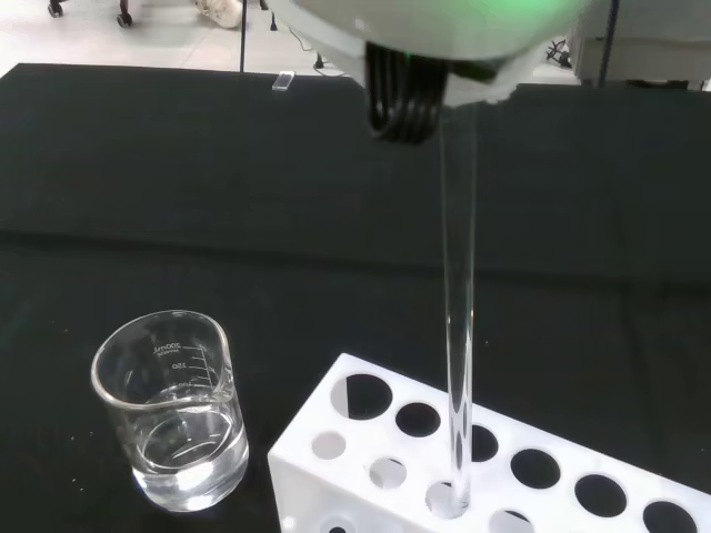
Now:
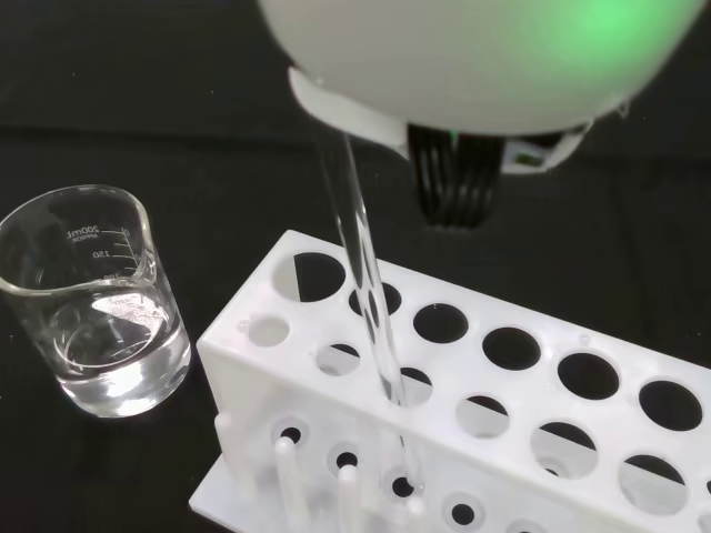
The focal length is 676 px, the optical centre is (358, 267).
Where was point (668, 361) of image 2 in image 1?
[668, 484]
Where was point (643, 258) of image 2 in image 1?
[652, 376]
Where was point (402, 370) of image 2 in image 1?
[441, 484]
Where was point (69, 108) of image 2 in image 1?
[140, 220]
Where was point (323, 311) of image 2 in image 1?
[374, 428]
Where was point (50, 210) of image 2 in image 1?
[145, 327]
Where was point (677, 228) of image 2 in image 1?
[682, 348]
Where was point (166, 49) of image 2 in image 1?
[224, 167]
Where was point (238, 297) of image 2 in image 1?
[301, 413]
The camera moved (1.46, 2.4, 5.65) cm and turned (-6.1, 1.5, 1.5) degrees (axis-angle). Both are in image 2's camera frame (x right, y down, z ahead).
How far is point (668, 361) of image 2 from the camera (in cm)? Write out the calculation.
Same point in image 1: (668, 484)
Lens distortion: small
With the camera's turn undone = (668, 484) rotated by (6.1, -1.5, -1.5) degrees = (643, 397)
Shift in y = 397 - 361 = 36 px
Pixels from centre = 397 - 267 = 130 px
Depth = (focal length * move down - pixels from centre * move ahead) / shift = (676 * 2.4 - 130 * 5.65) / 36 = (1622.4 - 734.5) / 36 = 887.9 / 36 = 24.7 cm
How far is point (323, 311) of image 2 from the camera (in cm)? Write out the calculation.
Same point in image 1: (374, 428)
Lens distortion: small
With the camera's turn undone = (374, 428) rotated by (6.1, -1.5, -1.5) degrees = (359, 353)
Shift in y = 353 - 311 = 42 px
Pixels from centre = 353 - 267 = 86 px
Depth = (focal length * move down - pixels from centre * move ahead) / shift = (676 * 2.4 - 86 * 5.65) / 42 = (1622.4 - 485.9) / 42 = 1136.5 / 42 = 27.1 cm
